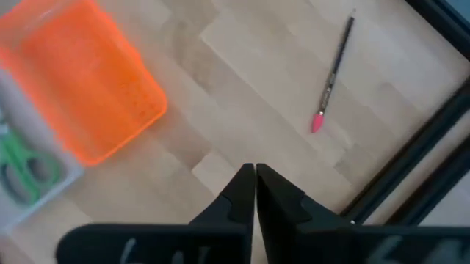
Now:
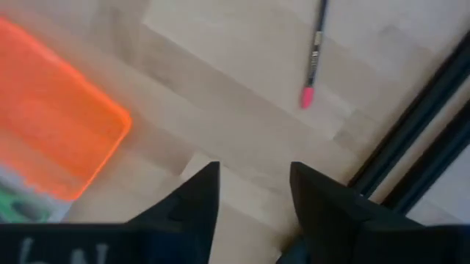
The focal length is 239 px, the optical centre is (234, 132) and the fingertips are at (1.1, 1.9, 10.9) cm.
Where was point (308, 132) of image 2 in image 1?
[312, 154]
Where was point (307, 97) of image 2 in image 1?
[317, 123]
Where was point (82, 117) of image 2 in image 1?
[125, 95]
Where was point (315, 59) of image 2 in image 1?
[328, 93]
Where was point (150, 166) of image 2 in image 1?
[168, 154]
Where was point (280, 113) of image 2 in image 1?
[292, 132]
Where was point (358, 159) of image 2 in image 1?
[354, 190]
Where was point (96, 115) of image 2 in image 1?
[137, 96]
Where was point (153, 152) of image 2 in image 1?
[174, 141]
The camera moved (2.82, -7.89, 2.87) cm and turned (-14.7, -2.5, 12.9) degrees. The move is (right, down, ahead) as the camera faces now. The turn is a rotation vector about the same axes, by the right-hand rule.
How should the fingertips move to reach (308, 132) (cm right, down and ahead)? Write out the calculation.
In image 1: (312, 154)
Lens distortion: small
Corrected for the turn = (312, 154) rotated by (14.7, 2.5, -12.9) degrees = (321, 73)
Shift in y = 73 - 132 = -59 px
Pixels from centre = 73 - 132 = -59 px
Depth = (focal length * move down - pixels from centre * move ahead) / shift = (239 * (-7.89) - (-59) * 2.87) / (-59) = (-1885.71 - (-169.33)) / (-59) = -1716.38 / (-59) = 29.1 cm
Right of the camera = (x - centre x) * depth / focal length = (308 - 234) * 29.1 / 239 = 9.0 cm
Down from the camera = (y - centre y) * depth / focal length = (132 - 132) * 29.1 / 239 = 0.0 cm
Offset = (right, down, depth) - fingertips = (9.0, 0.0, 29.1) - (1.1, 1.9, 10.9) = (7.9, -1.9, 18.2) cm
Is that point where the fingertips would close? no
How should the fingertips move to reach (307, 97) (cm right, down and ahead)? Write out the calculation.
In image 1: (317, 123)
Lens distortion: small
Corrected for the turn = (317, 123) rotated by (14.7, 2.5, -12.9) degrees = (322, 38)
Shift in y = 38 - 97 = -59 px
Pixels from centre = 38 - 132 = -94 px
Depth = (focal length * move down - pixels from centre * move ahead) / shift = (239 * (-7.89) - (-94) * 2.87) / (-59) = (-1885.71 - (-269.78)) / (-59) = -1615.93 / (-59) = 27.4 cm
Right of the camera = (x - centre x) * depth / focal length = (307 - 234) * 27.4 / 239 = 8.4 cm
Down from the camera = (y - centre y) * depth / focal length = (97 - 132) * 27.4 / 239 = -4.0 cm
Offset = (right, down, depth) - fingertips = (8.4, -4.0, 27.4) - (1.1, 1.9, 10.9) = (7.3, -5.9, 16.5) cm
Is that point where the fingertips would close? no
